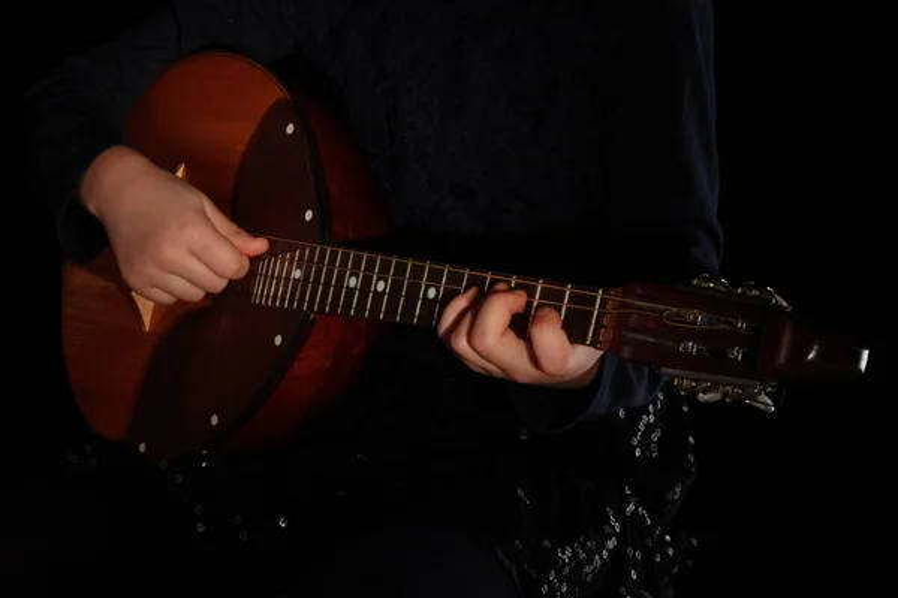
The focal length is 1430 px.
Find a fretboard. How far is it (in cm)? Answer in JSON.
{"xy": [407, 289], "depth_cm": 99.5}
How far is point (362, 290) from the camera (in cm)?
102.3
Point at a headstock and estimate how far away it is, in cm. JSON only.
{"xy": [725, 338], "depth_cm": 86.2}
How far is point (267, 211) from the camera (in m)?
1.13
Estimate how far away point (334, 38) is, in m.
1.18
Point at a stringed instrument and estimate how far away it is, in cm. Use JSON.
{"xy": [344, 286], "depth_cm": 103.6}
